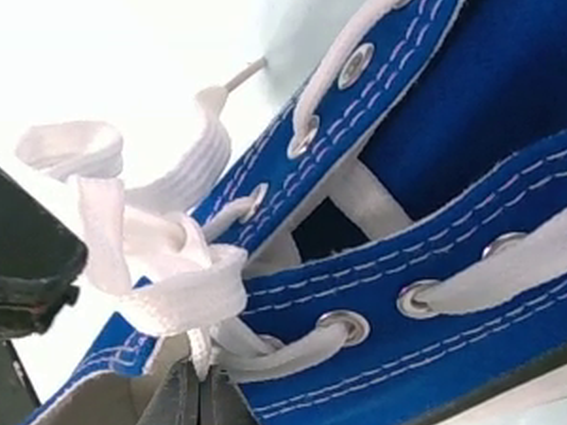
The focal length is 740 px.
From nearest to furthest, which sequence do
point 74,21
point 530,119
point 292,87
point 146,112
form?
1. point 530,119
2. point 292,87
3. point 146,112
4. point 74,21

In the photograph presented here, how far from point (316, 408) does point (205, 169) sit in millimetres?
58

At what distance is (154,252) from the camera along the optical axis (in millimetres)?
142

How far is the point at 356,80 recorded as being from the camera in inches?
5.36

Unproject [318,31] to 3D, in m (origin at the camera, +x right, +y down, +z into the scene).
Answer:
(0.009, -0.049, 0.209)

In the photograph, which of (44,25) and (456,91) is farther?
(44,25)

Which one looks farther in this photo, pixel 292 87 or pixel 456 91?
pixel 292 87

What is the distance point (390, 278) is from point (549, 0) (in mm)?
49

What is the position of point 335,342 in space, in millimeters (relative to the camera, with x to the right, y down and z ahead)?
(10, 24, 138)

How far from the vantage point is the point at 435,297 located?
0.128 meters

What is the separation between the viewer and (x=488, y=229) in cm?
12.4

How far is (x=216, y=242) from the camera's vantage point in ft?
0.475

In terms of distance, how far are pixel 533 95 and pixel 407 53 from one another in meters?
0.021

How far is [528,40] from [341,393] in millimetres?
73

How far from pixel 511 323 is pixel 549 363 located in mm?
14

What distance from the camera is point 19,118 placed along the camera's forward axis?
0.337 m

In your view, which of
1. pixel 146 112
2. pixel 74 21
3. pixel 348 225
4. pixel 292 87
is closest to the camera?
pixel 348 225

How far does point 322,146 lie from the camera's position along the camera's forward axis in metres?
0.136

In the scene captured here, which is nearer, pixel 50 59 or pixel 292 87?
pixel 292 87

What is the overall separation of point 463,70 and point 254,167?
0.158 feet

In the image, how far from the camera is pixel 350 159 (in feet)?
0.463

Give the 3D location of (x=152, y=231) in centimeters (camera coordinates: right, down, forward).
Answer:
(-2.6, 0.4, 14.4)

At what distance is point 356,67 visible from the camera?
13.7 cm
